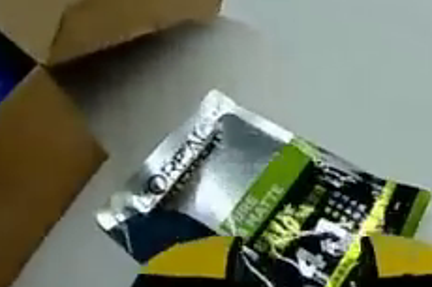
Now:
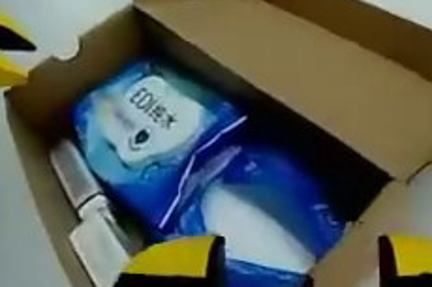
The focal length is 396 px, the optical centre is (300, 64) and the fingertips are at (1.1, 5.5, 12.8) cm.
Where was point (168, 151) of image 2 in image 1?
out of view
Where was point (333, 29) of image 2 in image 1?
out of view
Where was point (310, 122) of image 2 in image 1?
[2, 34]
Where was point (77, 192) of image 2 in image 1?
out of view
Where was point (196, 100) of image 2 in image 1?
out of view
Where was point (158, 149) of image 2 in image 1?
out of view
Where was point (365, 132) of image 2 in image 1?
[31, 32]
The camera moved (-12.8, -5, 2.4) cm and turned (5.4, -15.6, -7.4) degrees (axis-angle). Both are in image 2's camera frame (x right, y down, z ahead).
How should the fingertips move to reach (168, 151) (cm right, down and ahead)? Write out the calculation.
Match in image 1: out of view, so can't triangulate
Estimated depth ~ 26.4 cm
Right of the camera ~ -9.3 cm
Down from the camera ~ 6.1 cm
From the fingertips = (right, down, depth) - fingertips = (-9.3, 6.1, 26.4) - (1.1, 5.5, 12.8) = (-10.4, 0.6, 13.6) cm
Is that point where the fingertips would close? no
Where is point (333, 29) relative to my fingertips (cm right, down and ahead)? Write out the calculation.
Match in image 1: out of view, so can't triangulate
Estimated depth ~ 38.1 cm
Right of the camera = (x - centre x) * depth / focal length = (333 - 300) * 38.1 / 396 = 3.2 cm
Down from the camera = (y - centre y) * depth / focal length = (29 - 64) * 38.1 / 396 = -3.4 cm
From the fingertips = (right, down, depth) - fingertips = (3.2, -3.4, 38.1) - (1.1, 5.5, 12.8) = (2.1, -8.9, 25.3) cm
Is that point where the fingertips would close? no
